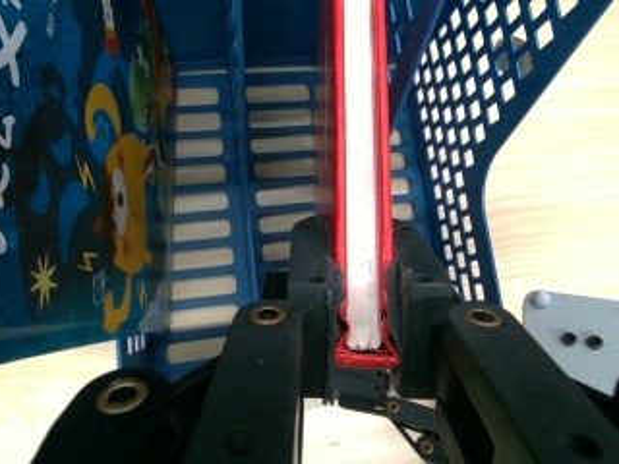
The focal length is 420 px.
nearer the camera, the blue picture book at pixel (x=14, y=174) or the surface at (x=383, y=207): The surface at (x=383, y=207).
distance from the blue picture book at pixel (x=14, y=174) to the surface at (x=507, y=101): 0.259 meters.
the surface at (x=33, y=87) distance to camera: 0.142 meters.
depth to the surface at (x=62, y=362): 0.321 meters.
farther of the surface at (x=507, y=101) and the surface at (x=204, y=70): The surface at (x=204, y=70).
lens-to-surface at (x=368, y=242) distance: 0.093 meters.
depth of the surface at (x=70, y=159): 0.168 meters.
